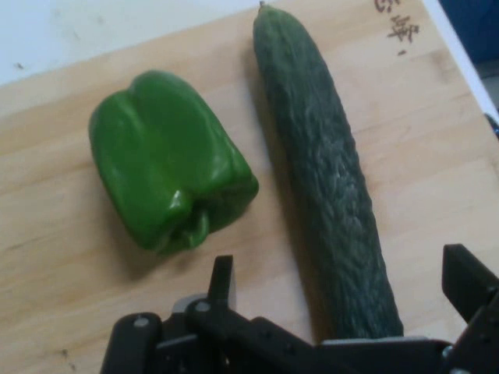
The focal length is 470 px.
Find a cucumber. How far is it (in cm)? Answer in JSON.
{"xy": [328, 181], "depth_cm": 23.4}
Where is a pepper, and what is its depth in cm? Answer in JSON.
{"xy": [177, 178], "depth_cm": 20.8}
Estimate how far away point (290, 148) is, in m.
0.248
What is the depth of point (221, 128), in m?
0.219
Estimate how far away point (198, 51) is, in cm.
29.6
